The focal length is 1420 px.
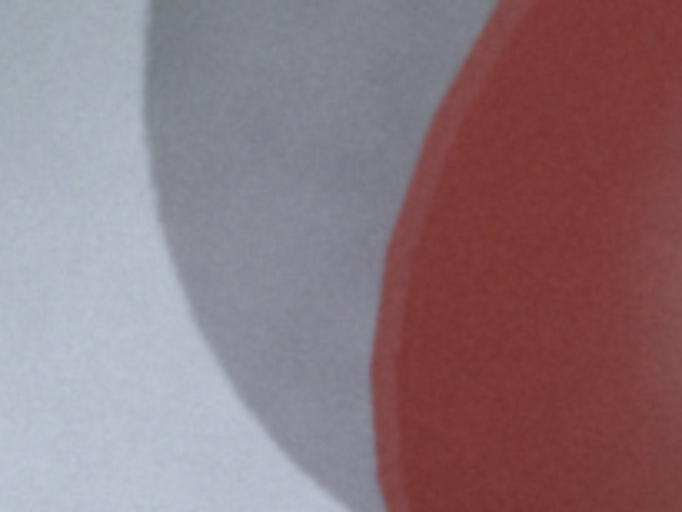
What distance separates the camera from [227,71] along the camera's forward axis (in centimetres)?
20.1

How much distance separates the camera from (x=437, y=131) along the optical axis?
0.490 feet

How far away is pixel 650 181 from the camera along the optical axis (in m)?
0.201

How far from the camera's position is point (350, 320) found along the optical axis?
0.221 m
